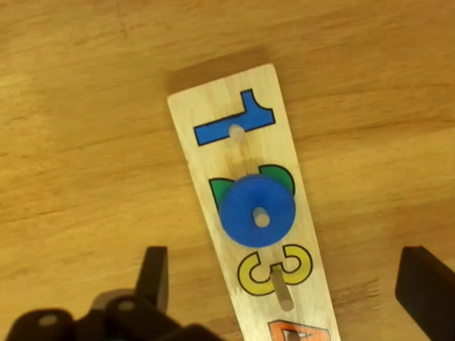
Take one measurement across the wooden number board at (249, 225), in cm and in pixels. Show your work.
Physical size ≈ 5.2 cm
Endpoints: (211, 236), (309, 208)
Apparent size = √((309 - 211)² + (236 - 208)²) = 102 px
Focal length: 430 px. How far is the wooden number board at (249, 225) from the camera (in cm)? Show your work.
Distance = focal length · physical size / apparent size = 430 · 5.2 / 102 = 21.9 cm
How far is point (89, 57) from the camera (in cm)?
20.2
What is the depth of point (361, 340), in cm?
25.1
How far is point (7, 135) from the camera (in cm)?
21.2
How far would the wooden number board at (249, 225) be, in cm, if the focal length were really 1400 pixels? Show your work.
Distance = focal length · physical size / apparent size = 1400 · 5.2 / 102 = 71.4 cm
